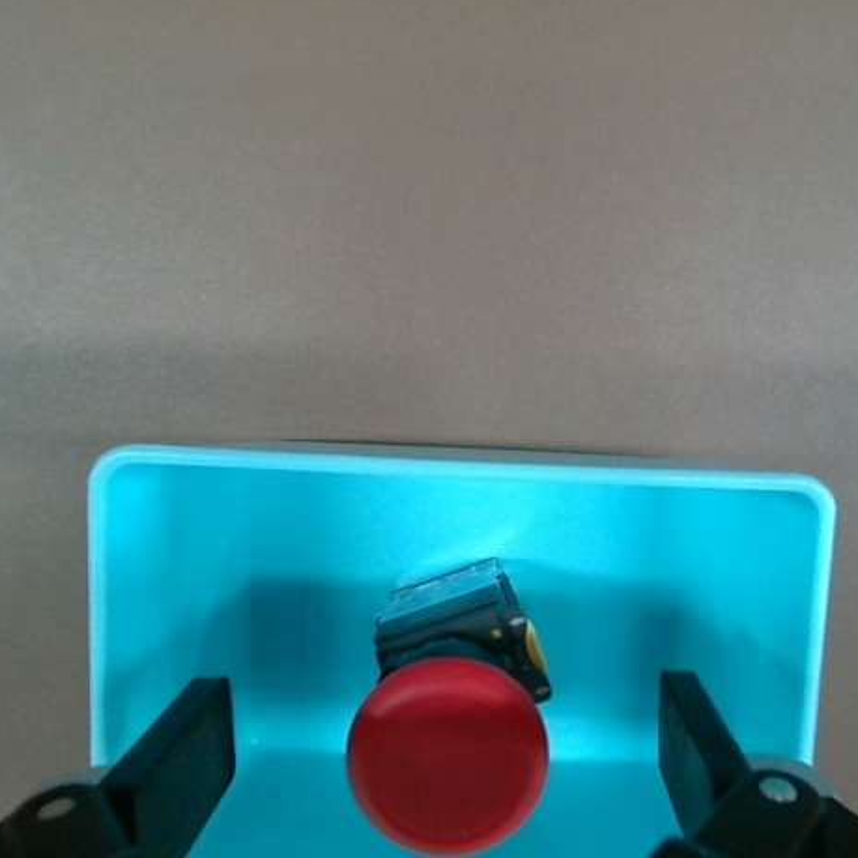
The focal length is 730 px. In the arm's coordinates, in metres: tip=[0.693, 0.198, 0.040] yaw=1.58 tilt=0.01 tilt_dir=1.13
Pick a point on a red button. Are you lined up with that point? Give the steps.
Red button: at (447, 754)
Spot straight below the gripper: (450, 691)
Gap right in the picture ≈ 0.001 m
Gap up in the picture ≈ 0.002 m
Picture right, in the arm's axes = (cos(yaw), sin(yaw)) = (cos(1.58), sin(1.58)) = (-0.009, 1.000)
Picture up, in the arm's axes = (-sin(yaw), cos(yaw)) = (-1.000, -0.009)
Move = gap right × picture right + gap up × picture up = 0.001 × (-0.009, 1.000) + 0.002 × (-1.000, -0.009) = (-0.002, 0.001) m
Goal = tip + move = (0.693, 0.198) + (-0.002, 0.001) = (0.691, 0.199) m
Length of the move = √((-0.002)² + 0.001²) = 0.002 m
Lined up (within 0.02 m)? 0.002 < 0.02, so yes
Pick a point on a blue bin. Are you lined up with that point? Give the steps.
Blue bin: at (451, 503)
Spot straight below the gripper: (450, 691)
Gap right in the picture ≈ -0.001 m
Gap up in the picture ≈ 0.033 m
Picture right, in the arm's axes = (cos(yaw), sin(yaw)) = (cos(1.58), sin(1.58)) = (-0.009, 1.000)
Picture up, in the arm's axes = (-sin(yaw), cos(yaw)) = (-1.000, -0.009)
Move = gap right × picture right + gap up × picture up = -0.001 × (-0.009, 1.000) + 0.033 × (-1.000, -0.009) = (-0.033, -0.001) m
Goal = tip + move = (0.693, 0.198) + (-0.033, -0.001) = (0.660, 0.197) m
Length of the move = √((-0.033)² + (-0.001)²) = 0.033 m
Lined up (within 0.02 m)? 0.033 ≥ 0.02, so no
